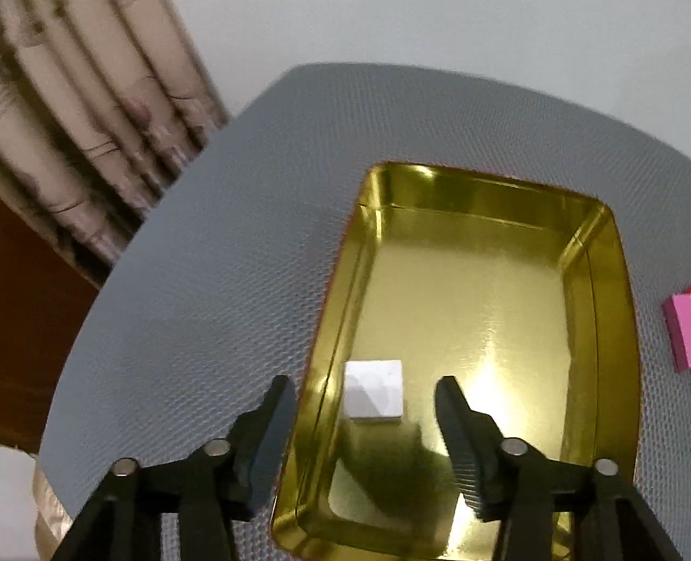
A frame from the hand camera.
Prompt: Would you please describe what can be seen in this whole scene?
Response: A shiny gold tray holding a small white cube rests on a grey surface, with the black fingers of a gripper reaching over it. A pink object is partly visible at the right edge. Beige patterned fabric hangs in folds at the upper left.

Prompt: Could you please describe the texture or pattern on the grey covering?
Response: The grey covering has a fine, woven-looking texture.

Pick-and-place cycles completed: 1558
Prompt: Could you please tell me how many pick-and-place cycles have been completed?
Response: 1558 cycles

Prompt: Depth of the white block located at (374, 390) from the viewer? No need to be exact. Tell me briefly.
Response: 148 millimeters from the camera.

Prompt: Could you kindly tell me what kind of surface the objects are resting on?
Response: They are resting on a table with a grey top and a curved edge.

